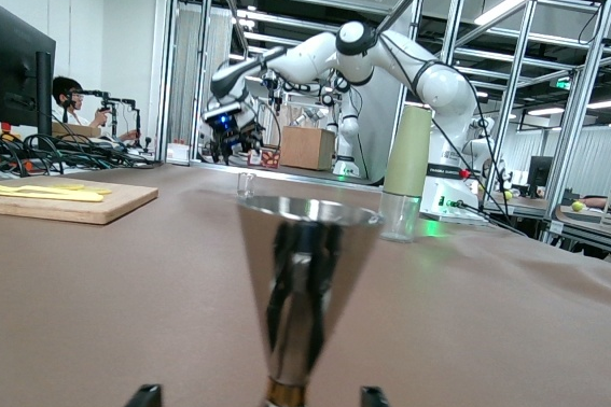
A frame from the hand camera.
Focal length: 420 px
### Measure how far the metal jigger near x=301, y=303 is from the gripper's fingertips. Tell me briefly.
From the fingertips, the distance to the metal jigger near x=301, y=303 comes to 6.8 centimetres.

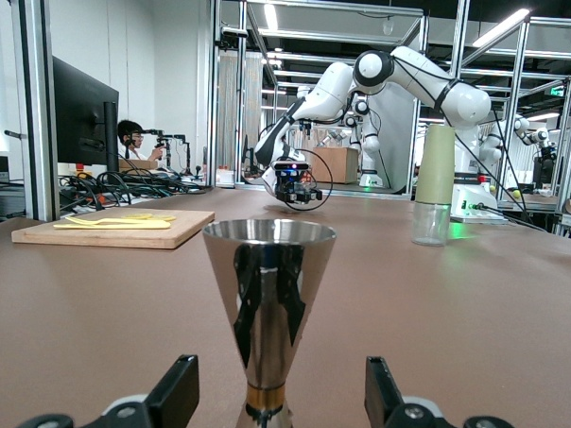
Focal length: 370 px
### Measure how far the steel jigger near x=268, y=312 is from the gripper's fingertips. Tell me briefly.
From the fingertips, the distance to the steel jigger near x=268, y=312 comes to 6.3 centimetres.

